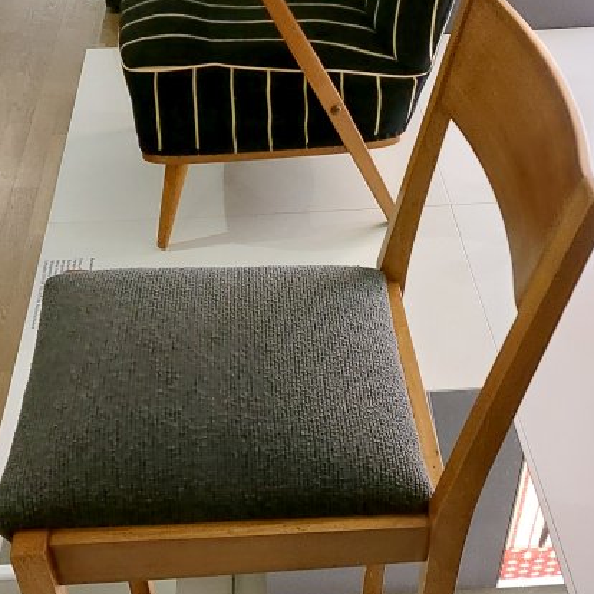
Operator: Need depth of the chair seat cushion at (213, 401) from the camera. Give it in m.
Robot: 1.56 m.
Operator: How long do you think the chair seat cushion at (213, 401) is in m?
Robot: 0.41 m.
